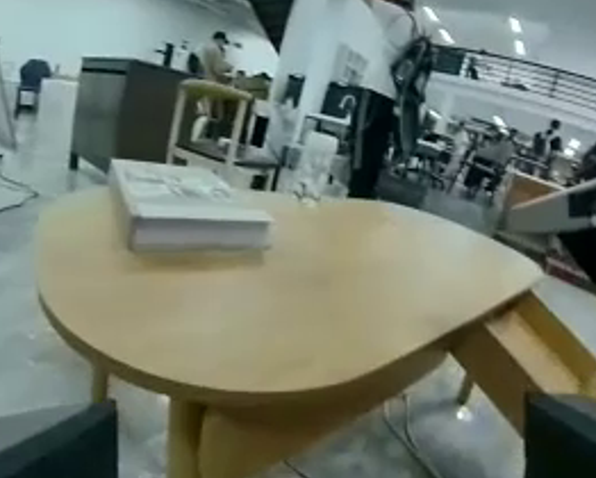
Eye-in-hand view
Query: Of the spot at pixel (315, 85) and the drawer at (547, 349), which has the smaller depth? Tell me briefly.
Result: Going with the drawer at (547, 349).
Query: Of the spot at pixel (419, 99) and the spot at pixel (185, 83), which has the smaller depth? Tell me briefly.
Result: Going with the spot at pixel (185, 83).
Query: Of the spot at pixel (294, 429) and the spot at pixel (365, 292), which has the smaller depth? Tell me briefly.
Result: Going with the spot at pixel (294, 429).
